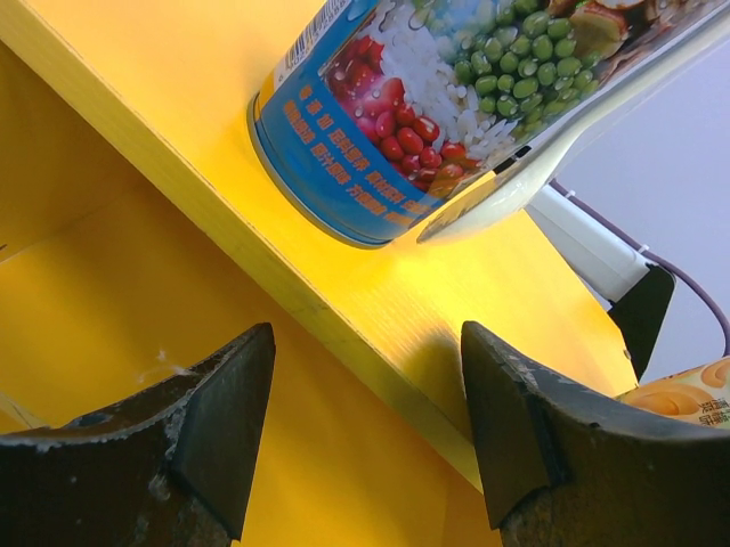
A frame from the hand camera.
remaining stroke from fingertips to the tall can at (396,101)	2.2 cm
